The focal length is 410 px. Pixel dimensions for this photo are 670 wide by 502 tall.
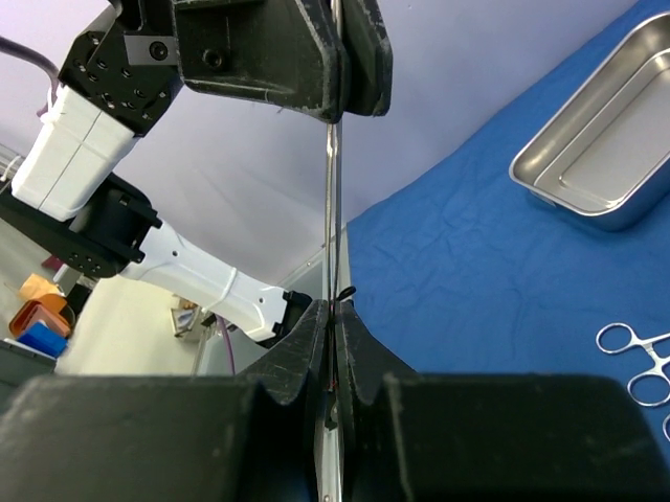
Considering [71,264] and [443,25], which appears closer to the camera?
[71,264]

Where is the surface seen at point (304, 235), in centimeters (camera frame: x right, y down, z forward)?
(-5.9, -2.8, 85.3)

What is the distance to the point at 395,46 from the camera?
60.0 centimetres

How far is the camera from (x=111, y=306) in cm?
218.2

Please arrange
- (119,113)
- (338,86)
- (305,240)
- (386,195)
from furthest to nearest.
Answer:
(305,240)
(386,195)
(119,113)
(338,86)

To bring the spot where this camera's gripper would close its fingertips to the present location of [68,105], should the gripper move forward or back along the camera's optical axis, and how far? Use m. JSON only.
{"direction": "forward", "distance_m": 0.129}

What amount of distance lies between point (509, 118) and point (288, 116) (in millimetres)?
346

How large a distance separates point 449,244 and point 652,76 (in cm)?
30.1

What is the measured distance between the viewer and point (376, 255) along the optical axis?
2.311 feet

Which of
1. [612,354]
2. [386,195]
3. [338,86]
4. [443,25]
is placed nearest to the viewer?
[338,86]

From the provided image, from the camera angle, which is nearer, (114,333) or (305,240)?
(305,240)

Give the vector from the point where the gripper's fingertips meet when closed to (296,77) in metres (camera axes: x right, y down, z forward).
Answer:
(-0.005, -0.059, -0.054)

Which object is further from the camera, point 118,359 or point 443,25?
point 118,359

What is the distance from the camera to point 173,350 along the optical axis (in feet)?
7.56

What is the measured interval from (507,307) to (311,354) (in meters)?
0.42

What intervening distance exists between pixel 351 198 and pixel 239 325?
0.36 m

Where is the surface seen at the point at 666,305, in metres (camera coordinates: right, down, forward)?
(0.281, 0.047, 0.343)

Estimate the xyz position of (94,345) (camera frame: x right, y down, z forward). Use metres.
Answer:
(-1.190, 0.480, 2.041)

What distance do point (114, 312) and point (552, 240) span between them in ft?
7.40

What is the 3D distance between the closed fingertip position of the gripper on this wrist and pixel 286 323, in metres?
0.41

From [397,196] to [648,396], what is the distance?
0.50 metres

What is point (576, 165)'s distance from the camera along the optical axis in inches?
19.15

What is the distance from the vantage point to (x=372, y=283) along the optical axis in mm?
669

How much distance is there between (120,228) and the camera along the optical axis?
1.407 ft

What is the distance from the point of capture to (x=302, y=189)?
0.77 m

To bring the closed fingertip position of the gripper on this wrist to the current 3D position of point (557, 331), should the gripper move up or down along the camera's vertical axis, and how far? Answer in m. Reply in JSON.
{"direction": "down", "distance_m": 0.061}

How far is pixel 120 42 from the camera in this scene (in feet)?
0.73
